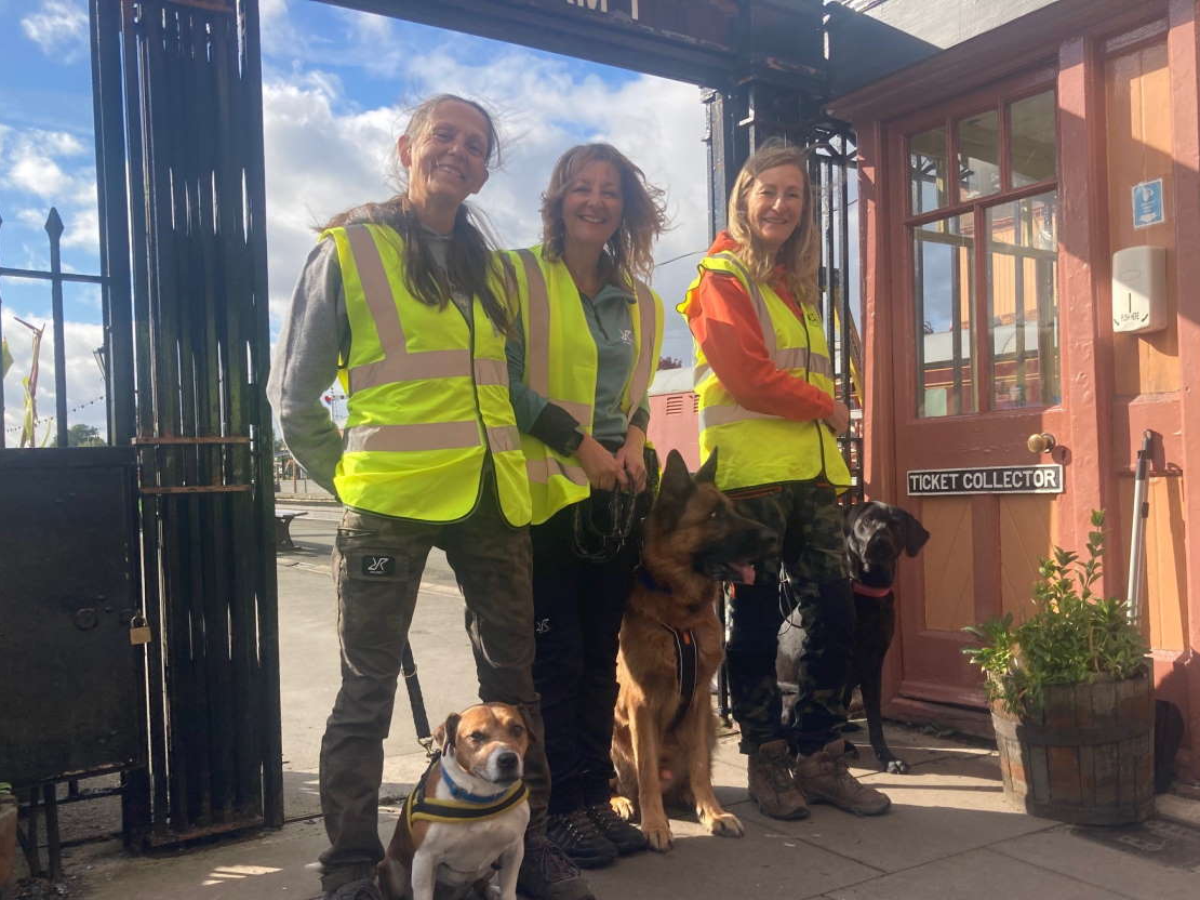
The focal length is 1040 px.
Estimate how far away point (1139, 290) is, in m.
3.89
